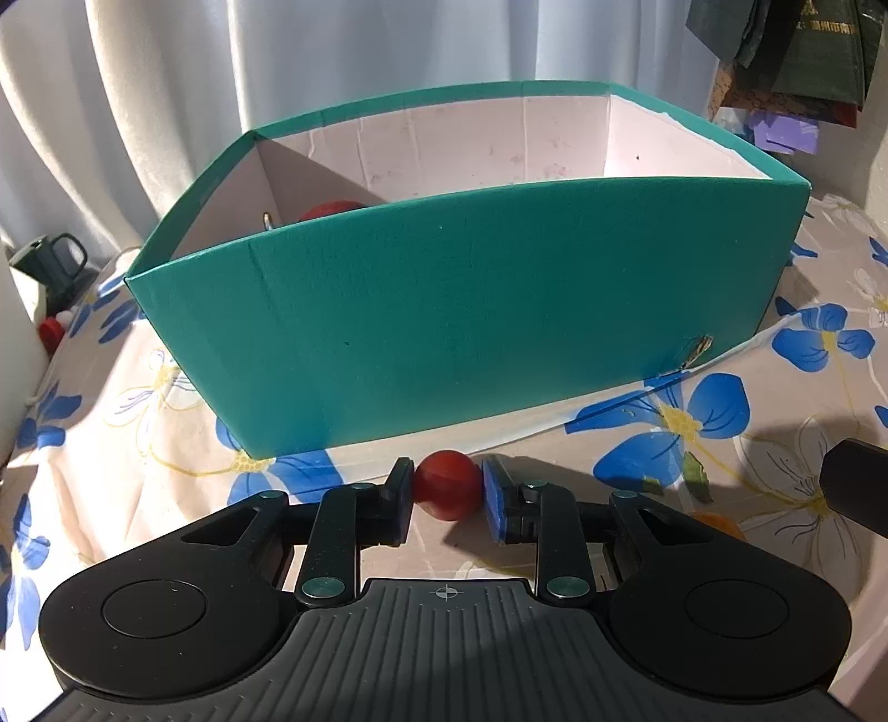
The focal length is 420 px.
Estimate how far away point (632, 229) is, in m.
0.124
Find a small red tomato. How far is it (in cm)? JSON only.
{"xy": [448, 482], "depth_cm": 12.9}
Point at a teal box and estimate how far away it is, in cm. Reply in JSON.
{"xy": [547, 241], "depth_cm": 12.3}
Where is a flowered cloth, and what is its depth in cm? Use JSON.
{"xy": [121, 455], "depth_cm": 19.1}
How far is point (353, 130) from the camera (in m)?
0.261
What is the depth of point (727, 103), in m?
0.316
